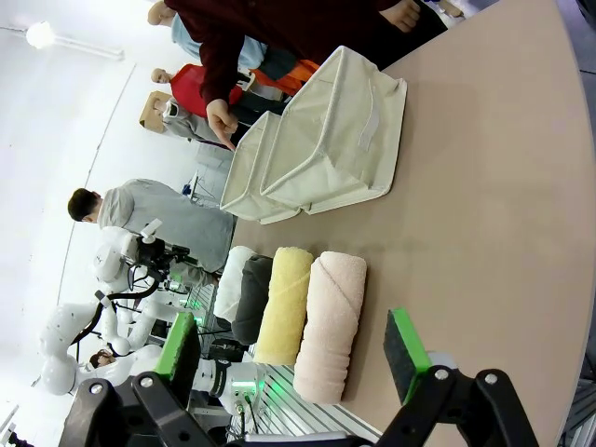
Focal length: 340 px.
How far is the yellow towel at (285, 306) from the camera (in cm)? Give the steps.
Actual size ≈ 21.4 cm
Opposite edges: (274, 364), (297, 248)
Size in the image = √((297 − 274)² + (364 − 248)²) = 118 px
Depth = focal length × actual size ÷ size in the image = 340 × 21.4 ÷ 118 = 61.7 cm
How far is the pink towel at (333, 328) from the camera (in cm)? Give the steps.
Actual size ≈ 7.0 cm
Opposite edges: (306, 324), (355, 332)
Size in the image = √((355 − 306)² + (332 − 324)²) = 50 px
Depth = focal length × actual size ÷ size in the image = 340 × 7.0 ÷ 50 = 47.6 cm
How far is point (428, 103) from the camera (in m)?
0.459
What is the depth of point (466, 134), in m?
0.380
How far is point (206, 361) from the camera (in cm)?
103.5
